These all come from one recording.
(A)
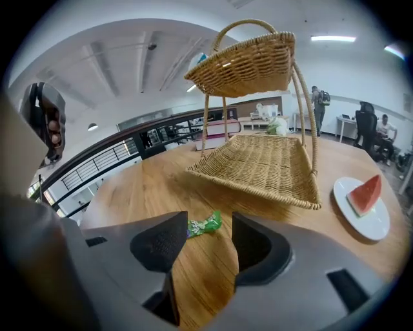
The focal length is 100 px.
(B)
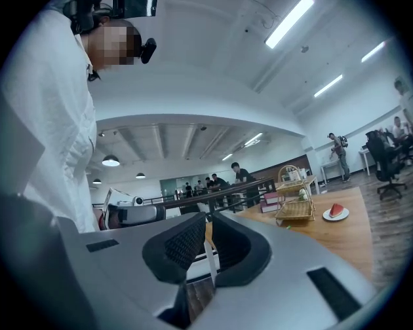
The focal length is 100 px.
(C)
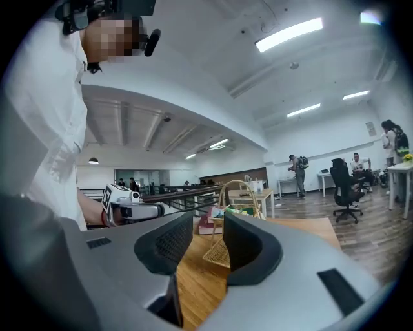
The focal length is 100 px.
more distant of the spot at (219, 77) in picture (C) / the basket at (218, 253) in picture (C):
The spot at (219, 77) in picture (C).
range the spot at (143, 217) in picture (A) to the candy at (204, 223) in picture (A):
14cm.
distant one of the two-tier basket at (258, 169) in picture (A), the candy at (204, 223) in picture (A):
The two-tier basket.
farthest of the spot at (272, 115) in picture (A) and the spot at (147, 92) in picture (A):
The spot at (147, 92) in picture (A).
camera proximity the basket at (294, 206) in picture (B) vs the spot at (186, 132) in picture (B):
The basket at (294, 206) in picture (B).
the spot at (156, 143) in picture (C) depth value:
554cm.
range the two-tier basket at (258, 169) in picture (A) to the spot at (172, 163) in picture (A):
33cm.
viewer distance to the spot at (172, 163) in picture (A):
41cm.
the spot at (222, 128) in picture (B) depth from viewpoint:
445cm.
